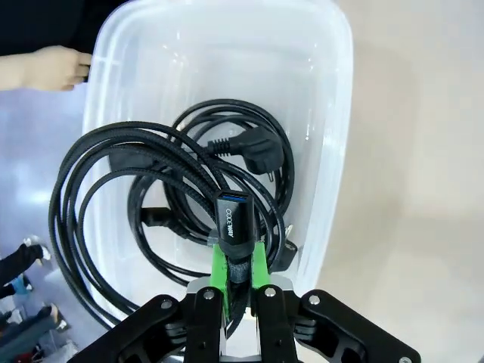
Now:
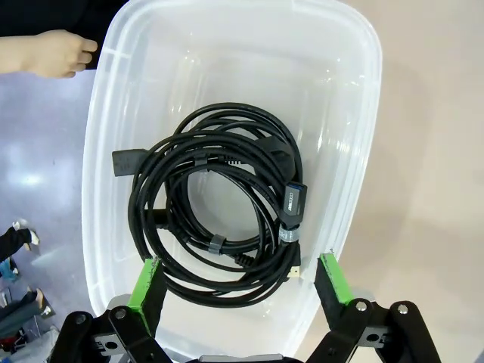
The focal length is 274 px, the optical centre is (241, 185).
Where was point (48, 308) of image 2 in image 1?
[64, 321]
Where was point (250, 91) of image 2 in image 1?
[238, 87]
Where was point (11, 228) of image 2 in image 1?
[23, 244]
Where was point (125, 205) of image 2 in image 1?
[124, 205]
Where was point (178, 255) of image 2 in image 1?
[180, 252]
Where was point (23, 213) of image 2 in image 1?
[33, 230]
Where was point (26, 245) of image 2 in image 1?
[38, 261]
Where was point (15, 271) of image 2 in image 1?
[29, 287]
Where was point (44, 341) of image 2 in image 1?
[61, 355]
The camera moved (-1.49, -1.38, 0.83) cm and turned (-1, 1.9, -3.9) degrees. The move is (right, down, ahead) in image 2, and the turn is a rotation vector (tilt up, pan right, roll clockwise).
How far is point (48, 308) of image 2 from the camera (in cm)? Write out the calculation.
Same point in image 1: (64, 321)
Lens distortion: too large to triangulate
Depth by eye: about 197.5 cm
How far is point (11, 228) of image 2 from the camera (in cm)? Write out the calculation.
Same point in image 1: (23, 244)
Lens distortion: too large to triangulate
Depth by eye: about 171.0 cm
